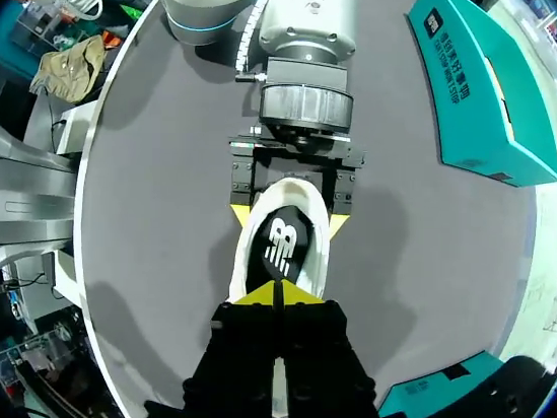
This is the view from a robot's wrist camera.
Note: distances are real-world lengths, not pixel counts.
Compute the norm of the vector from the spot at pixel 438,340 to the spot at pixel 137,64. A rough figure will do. I'd say 77 cm.
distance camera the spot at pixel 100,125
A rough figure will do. Estimated at 29 cm.
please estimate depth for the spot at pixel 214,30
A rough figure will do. Somewhere near 19 cm.
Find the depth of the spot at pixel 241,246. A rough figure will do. 19 cm.
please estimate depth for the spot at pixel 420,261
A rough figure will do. About 26 cm from the camera.
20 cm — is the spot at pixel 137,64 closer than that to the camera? no
